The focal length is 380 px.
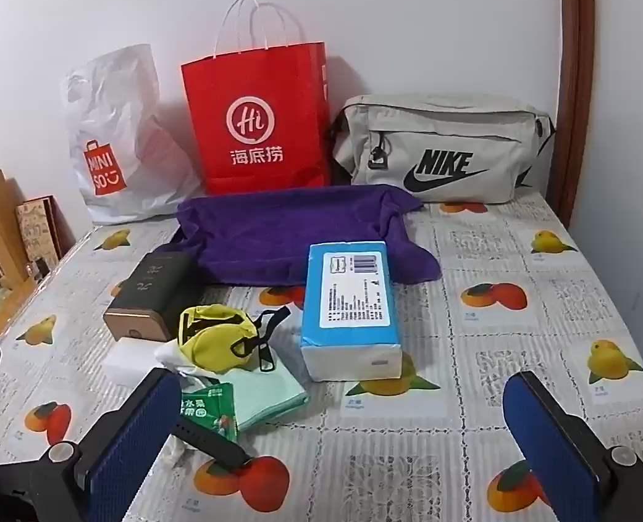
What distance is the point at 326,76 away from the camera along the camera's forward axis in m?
0.667

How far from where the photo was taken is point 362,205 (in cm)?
60.3

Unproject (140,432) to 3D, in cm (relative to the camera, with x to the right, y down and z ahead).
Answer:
(-4.6, 4.3, 8.1)

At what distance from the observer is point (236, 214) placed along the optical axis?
2.089ft

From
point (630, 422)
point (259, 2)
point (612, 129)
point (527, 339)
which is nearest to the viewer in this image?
point (630, 422)

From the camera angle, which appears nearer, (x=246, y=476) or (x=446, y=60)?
(x=246, y=476)

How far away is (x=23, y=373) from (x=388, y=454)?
0.467 meters

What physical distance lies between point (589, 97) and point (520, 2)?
0.231 m

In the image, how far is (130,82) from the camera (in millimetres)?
529

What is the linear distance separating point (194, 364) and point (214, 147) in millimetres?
435

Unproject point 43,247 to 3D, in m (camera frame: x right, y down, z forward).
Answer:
(-0.807, -0.039, 0.888)

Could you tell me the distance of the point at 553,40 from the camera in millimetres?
560

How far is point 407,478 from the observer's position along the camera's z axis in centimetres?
26.7

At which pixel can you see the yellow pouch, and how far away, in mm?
[211,343], 314 mm

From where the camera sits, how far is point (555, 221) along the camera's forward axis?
0.559 metres

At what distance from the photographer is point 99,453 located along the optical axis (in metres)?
0.066

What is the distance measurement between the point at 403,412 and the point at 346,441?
59mm

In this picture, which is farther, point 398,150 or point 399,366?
point 398,150
